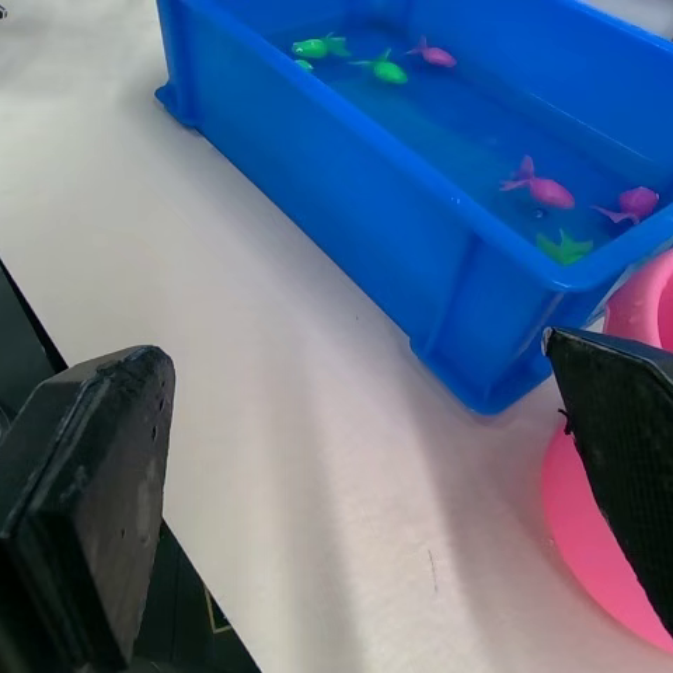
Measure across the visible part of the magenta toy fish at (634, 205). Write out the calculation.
Real size ≈ 2.8 cm
Opposite edges: (609, 217), (658, 195)
Apparent size = √((658 - 609)² + (217 - 195)²) = 54 px
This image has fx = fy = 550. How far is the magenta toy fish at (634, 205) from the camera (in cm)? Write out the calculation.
Depth = focal length · real size / apparent size = 550 · 2.8 / 54 = 28.5 cm
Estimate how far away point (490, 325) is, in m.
0.203
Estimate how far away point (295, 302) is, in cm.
25.9
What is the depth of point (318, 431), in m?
0.219
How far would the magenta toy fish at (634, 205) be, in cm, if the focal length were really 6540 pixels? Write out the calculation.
Depth = focal length · real size / apparent size = 6540 · 2.8 / 54 = 339.1 cm
